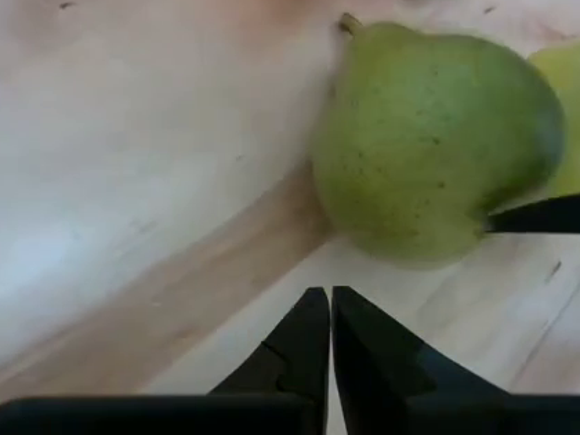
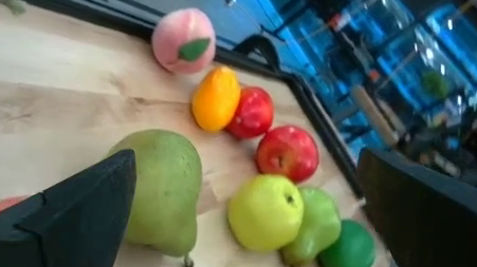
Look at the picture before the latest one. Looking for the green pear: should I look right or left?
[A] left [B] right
B
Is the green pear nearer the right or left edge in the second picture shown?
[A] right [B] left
B
